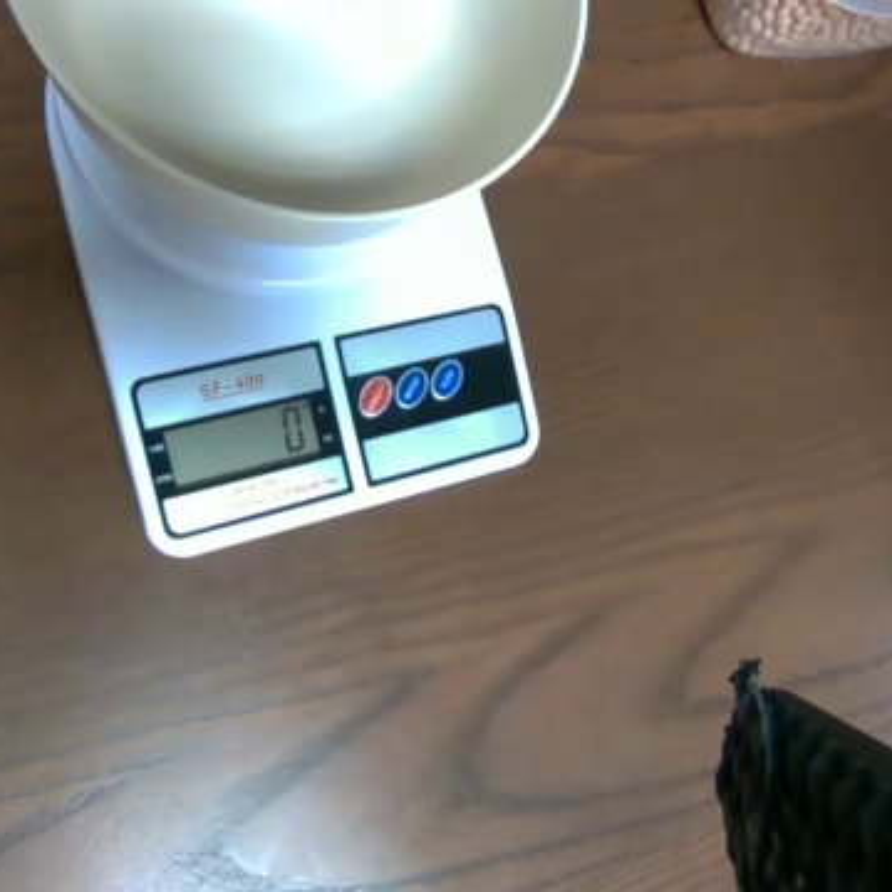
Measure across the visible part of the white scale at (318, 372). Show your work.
Physical size ≈ 15.1 cm
Opposite edges: (94, 328), (490, 227)
Apparent size = √((490 - 94)² + (328 - 227)²) = 409 px
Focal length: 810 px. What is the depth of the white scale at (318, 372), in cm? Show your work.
Distance = focal length · physical size / apparent size = 810 · 15.1 / 409 = 29.9 cm
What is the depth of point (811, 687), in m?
0.346
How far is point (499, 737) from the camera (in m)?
0.307
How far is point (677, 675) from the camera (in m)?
0.330
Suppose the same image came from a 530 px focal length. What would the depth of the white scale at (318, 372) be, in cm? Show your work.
Distance = focal length · physical size / apparent size = 530 · 15.1 / 409 = 19.6 cm
